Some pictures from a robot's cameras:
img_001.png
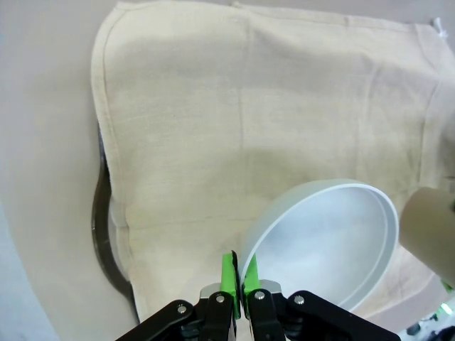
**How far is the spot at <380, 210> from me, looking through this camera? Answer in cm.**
around 15.9 centimetres

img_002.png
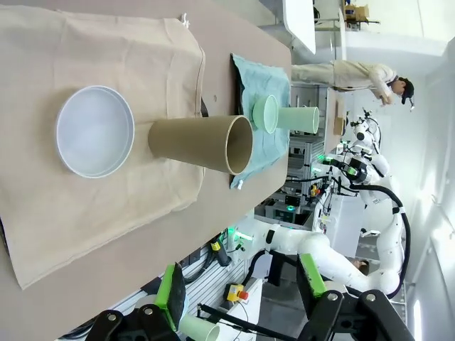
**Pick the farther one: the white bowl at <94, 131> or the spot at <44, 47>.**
the white bowl at <94, 131>

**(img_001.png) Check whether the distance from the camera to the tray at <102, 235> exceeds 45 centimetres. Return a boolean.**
false

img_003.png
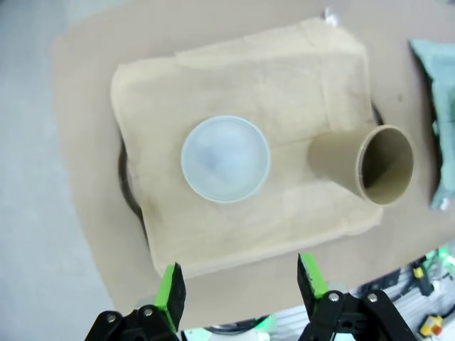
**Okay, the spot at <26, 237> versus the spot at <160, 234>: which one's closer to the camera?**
the spot at <160, 234>

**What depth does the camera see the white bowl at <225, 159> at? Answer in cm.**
around 37.3 centimetres

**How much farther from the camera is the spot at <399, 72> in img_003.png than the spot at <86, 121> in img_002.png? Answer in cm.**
10.4 centimetres

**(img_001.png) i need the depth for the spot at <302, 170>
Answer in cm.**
around 22.1 centimetres

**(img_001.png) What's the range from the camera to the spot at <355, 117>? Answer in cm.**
around 22.5 centimetres

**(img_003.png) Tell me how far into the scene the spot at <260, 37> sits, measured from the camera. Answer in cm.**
around 37.4 centimetres

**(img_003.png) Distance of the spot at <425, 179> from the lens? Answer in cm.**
around 47.6 centimetres

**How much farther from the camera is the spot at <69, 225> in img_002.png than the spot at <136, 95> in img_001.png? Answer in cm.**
16.2 centimetres

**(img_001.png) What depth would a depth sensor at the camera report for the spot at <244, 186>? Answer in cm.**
around 21.1 centimetres

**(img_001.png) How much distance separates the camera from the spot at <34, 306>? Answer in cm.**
around 19.3 centimetres

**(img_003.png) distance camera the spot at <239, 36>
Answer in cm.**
around 36.9 centimetres

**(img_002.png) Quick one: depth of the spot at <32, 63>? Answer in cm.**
around 23.9 centimetres

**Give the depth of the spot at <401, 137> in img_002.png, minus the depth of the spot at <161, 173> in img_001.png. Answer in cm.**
345.1 centimetres

